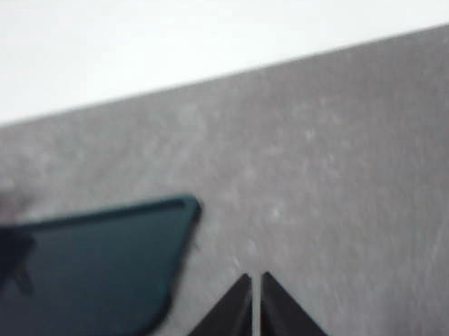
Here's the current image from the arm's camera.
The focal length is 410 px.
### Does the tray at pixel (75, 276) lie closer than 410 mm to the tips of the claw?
Yes.

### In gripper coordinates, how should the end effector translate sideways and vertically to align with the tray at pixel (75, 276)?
Left by 155 mm, down by 127 mm.

